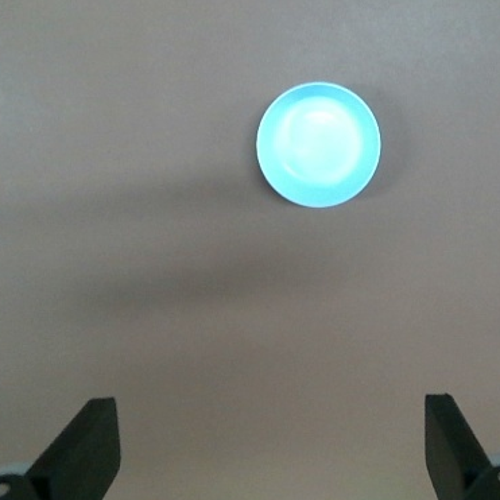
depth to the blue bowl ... 21.2 inches.
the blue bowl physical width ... 4.9 inches.
